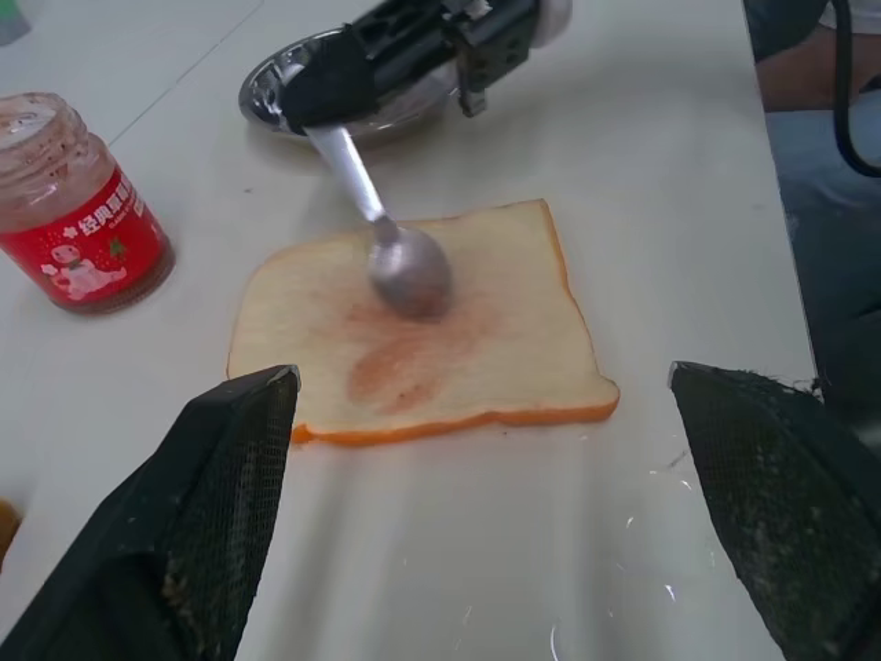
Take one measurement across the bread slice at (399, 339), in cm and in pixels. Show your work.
Physical size ≈ 13.1 cm
Endpoints: (227, 370), (577, 308)
Size in pixels = sqrt((577 - 227)^2 + (370 - 308)^2) = 355 px
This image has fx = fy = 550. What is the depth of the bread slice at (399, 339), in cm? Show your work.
Distance = focal length * physical size / size in pixels = 550 * 13.1 / 355 = 20.3 cm
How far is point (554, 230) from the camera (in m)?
0.228
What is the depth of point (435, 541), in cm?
16.2
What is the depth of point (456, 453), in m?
0.180
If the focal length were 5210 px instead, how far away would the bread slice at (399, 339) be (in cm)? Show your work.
Distance = focal length * physical size / size in pixels = 5210 * 13.1 / 355 = 192.3 cm
